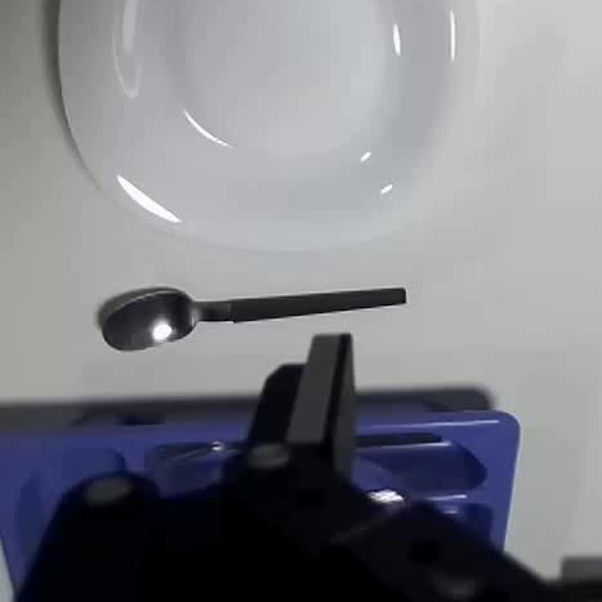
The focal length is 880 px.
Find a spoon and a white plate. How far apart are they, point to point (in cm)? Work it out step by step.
Spoon: at (304, 303), depth ≈ 57.0 cm
White plate: at (279, 43), depth ≈ 49.1 cm
Gap in the image plane ≈ 14.9 cm
Depth gap = 57.0 − 49.1 = 7.9 cm
Total distance = √(gap in the image plane² + depth gap²) = √(14.9² + 7.9²) = 16.9 cm
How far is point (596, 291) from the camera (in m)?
0.601
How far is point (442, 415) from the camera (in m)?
0.591
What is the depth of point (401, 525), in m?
0.096
